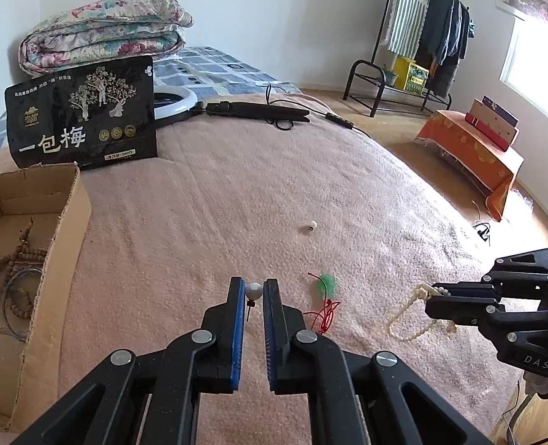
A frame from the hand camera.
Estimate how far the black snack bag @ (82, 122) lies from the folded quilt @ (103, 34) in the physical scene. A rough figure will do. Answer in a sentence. The Euclidean distance from the folded quilt @ (103, 34) to the black snack bag @ (82, 122) measures 804 mm.
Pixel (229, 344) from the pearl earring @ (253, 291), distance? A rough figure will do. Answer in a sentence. The Euclidean distance from pixel (229, 344) to the pearl earring @ (253, 291) measures 47 mm.
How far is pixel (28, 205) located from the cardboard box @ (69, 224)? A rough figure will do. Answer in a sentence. The straight-line distance between pixel (28, 205) and the cardboard box @ (69, 224) is 124 mm.
